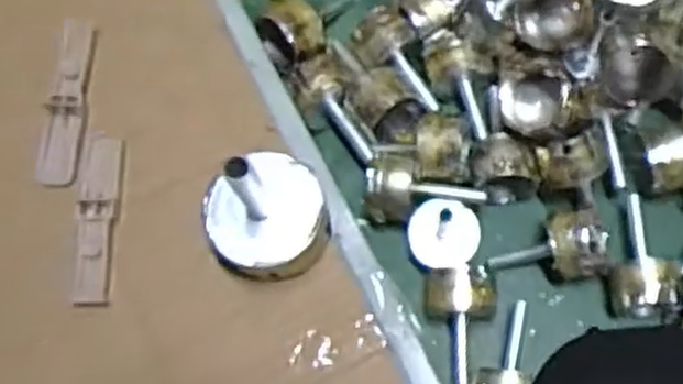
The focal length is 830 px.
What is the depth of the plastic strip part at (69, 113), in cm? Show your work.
Opposite edges: (79, 20), (54, 187)
Physical span ≈ 9.9 cm
Span in pixels = sqrt((79 - 54)^2 + (187 - 20)^2) = 169 px
Depth = focal length * physical span / span in pixels = 830 * 9.9 / 169 = 48.6 cm
